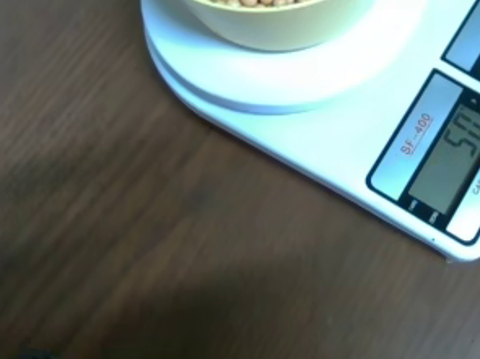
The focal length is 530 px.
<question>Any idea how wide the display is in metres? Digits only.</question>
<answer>0.020</answer>
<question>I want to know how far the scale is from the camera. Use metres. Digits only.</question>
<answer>0.247</answer>
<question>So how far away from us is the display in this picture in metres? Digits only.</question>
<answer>0.243</answer>
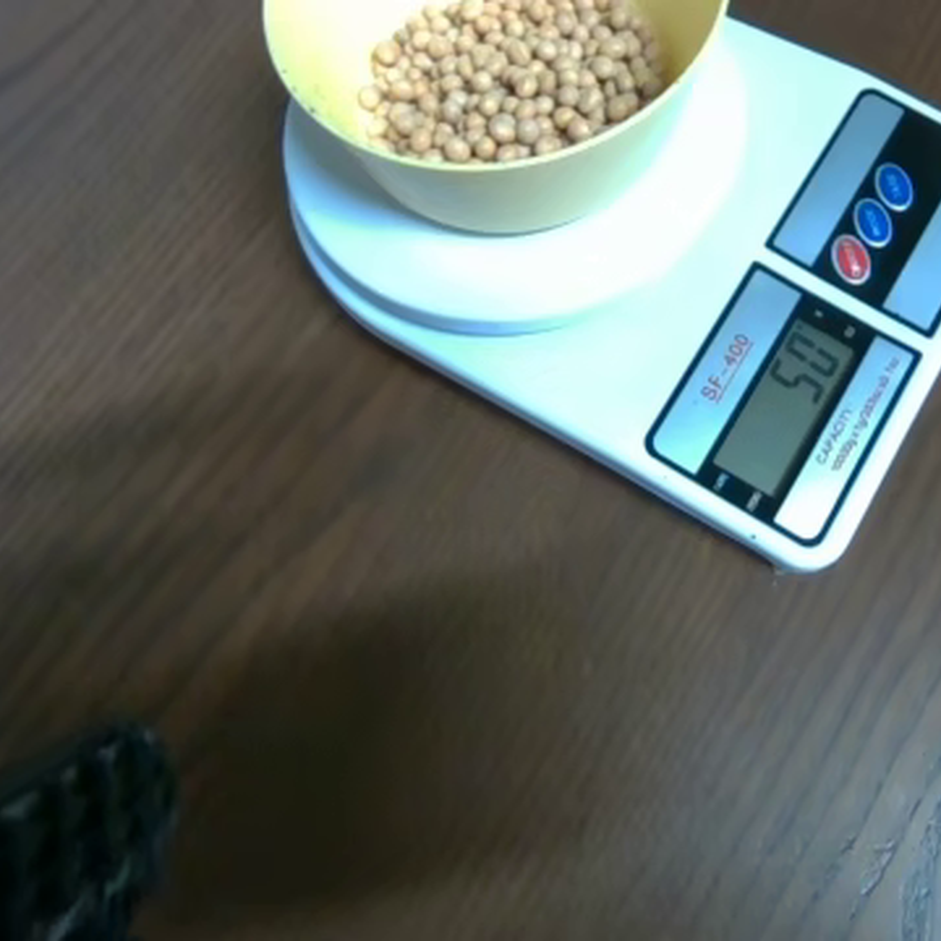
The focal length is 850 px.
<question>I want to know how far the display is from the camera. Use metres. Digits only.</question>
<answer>0.243</answer>
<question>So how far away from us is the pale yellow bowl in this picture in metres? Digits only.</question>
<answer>0.213</answer>
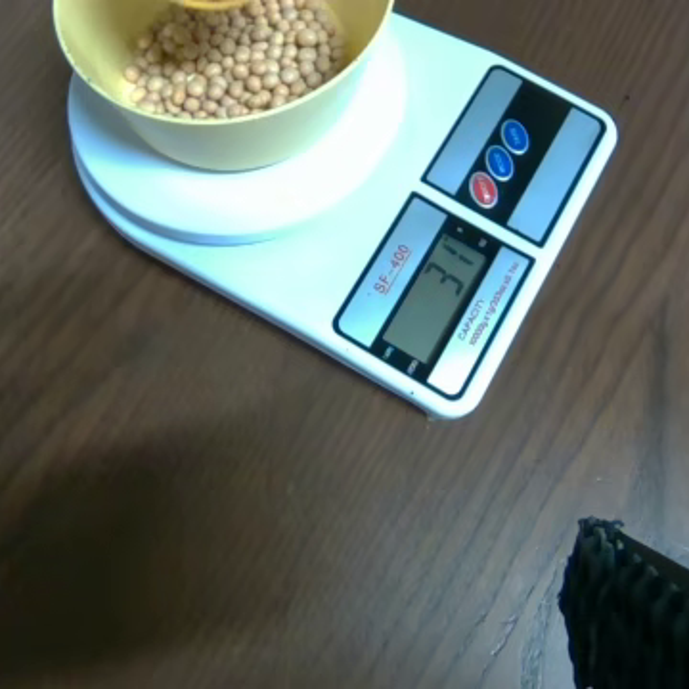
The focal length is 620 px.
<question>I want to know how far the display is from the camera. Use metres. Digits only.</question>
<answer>0.243</answer>
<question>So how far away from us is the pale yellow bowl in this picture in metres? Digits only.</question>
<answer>0.214</answer>
